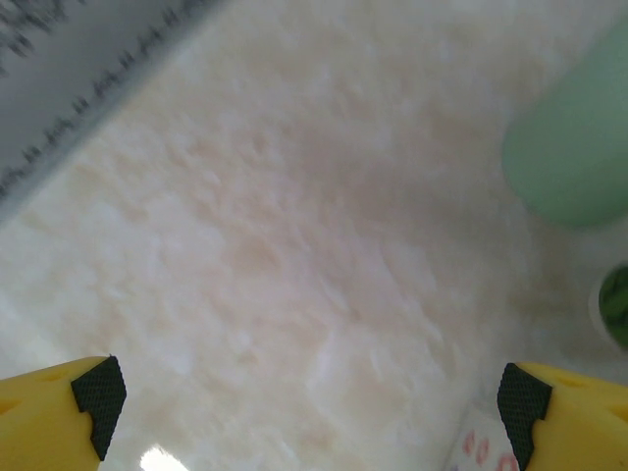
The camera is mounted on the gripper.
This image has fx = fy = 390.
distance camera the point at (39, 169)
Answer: Around 338 millimeters.
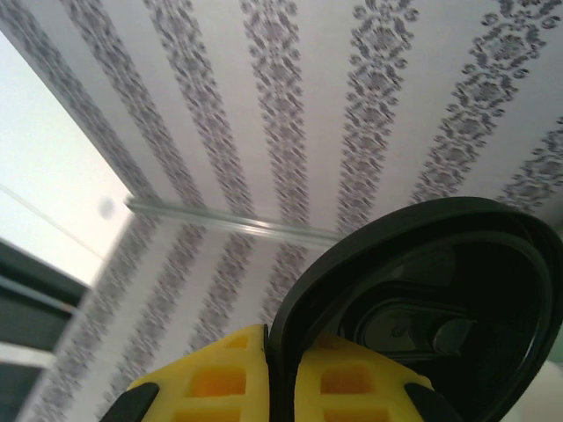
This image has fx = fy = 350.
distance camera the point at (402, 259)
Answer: Around 71 millimeters.
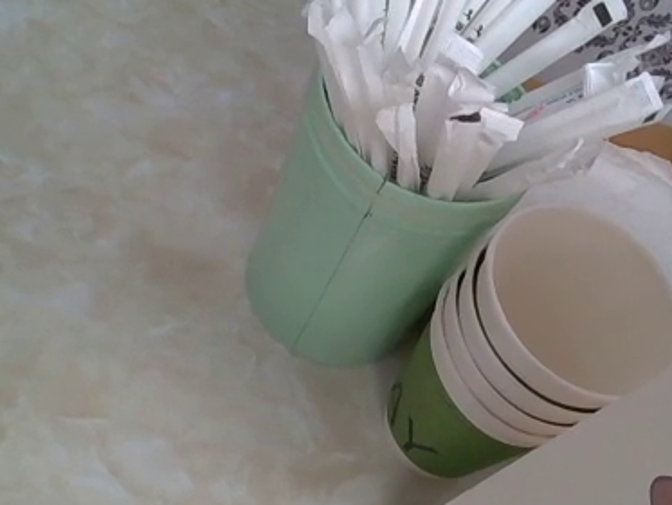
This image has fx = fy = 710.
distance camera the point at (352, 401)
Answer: Around 391 millimeters.
